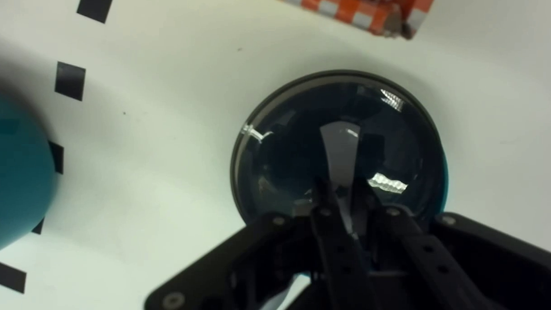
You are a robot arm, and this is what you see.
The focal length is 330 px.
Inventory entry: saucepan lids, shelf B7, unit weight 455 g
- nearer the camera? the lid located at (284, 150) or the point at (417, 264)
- the point at (417, 264)
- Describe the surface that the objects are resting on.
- A white surface with dark square marks
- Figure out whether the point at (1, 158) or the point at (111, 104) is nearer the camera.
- the point at (1, 158)
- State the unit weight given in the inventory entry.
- 455 g
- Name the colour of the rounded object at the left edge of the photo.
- Teal
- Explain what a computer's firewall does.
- It monitors network traffic and blocks connections that its rules don't allow.
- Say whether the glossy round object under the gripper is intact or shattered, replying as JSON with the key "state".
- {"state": "intact"}
